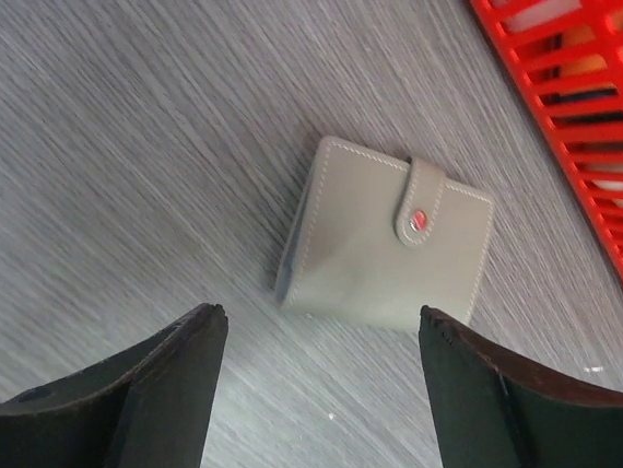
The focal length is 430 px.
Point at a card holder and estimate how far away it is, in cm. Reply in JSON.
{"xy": [388, 241], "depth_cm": 19.8}
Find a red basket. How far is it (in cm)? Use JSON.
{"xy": [592, 65], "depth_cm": 18.4}
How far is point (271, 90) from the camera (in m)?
0.18
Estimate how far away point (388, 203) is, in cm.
19.4
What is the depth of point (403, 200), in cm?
19.4
